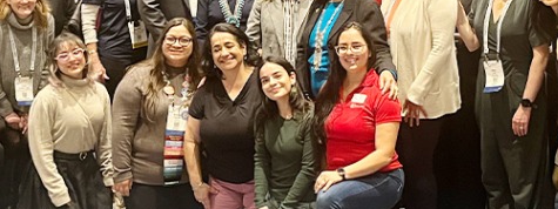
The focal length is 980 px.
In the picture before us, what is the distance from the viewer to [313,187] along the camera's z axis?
4012 millimetres

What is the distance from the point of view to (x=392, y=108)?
369cm

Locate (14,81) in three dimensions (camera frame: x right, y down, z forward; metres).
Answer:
(-1.23, -0.11, 4.67)

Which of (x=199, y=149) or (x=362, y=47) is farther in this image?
(x=199, y=149)

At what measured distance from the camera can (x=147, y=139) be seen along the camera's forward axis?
4463 mm

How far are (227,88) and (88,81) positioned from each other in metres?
0.71

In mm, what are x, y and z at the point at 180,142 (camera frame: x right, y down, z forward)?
(-435, 168, 4401)

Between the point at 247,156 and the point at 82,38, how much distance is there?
1.16m

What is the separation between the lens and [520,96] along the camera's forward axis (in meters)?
3.97

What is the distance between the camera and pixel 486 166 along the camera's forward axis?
4134 mm

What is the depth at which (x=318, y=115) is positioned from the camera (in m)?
3.85

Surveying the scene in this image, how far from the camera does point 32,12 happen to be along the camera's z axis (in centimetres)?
462

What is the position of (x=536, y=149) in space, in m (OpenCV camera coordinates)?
(1.06, 0.19, 4.00)

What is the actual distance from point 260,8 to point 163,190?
925mm

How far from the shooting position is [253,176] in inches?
169

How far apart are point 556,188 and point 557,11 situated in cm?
70

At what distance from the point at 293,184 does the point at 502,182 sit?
0.89m

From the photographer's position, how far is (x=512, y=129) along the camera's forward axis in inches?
158

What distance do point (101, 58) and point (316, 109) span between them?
1457mm

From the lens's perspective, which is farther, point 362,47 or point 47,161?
point 47,161
